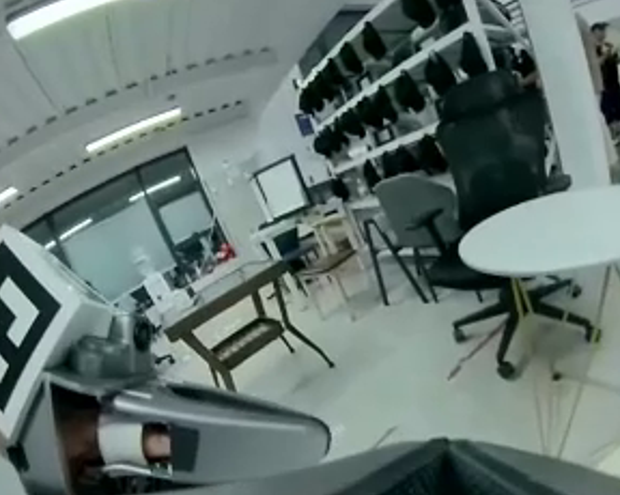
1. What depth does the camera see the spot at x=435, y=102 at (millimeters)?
roughly 1893 millimeters
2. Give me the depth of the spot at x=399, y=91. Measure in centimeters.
roughly 181.3 centimeters
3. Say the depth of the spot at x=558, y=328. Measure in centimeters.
roughly 104.5 centimeters
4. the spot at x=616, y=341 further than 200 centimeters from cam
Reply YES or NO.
NO
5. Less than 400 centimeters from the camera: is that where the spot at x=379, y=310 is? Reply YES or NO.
YES
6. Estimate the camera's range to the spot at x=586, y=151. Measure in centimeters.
roughly 133.8 centimeters
